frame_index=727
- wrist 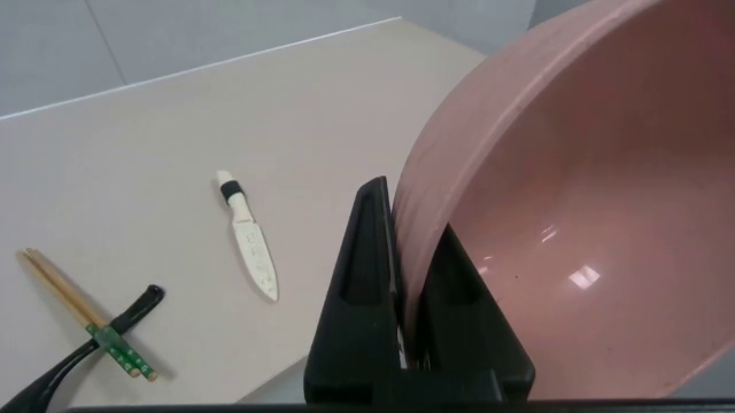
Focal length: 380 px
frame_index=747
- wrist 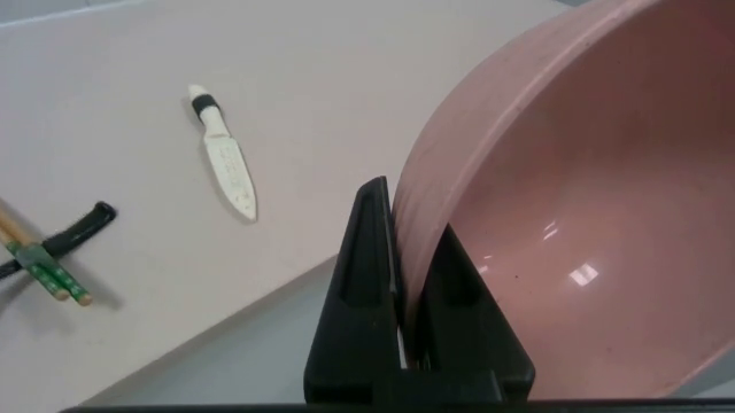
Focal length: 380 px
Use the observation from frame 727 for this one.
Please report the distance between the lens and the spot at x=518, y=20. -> 1.191 metres
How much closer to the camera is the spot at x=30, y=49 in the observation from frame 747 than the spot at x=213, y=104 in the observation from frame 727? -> 0.147 metres
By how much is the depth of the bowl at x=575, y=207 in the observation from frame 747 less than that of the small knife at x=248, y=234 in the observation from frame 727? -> 0.242 metres
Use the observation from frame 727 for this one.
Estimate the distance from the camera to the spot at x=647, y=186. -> 0.139 metres
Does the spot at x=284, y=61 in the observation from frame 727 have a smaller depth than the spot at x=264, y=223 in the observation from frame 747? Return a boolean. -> false
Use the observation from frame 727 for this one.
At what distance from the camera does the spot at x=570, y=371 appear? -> 0.141 metres
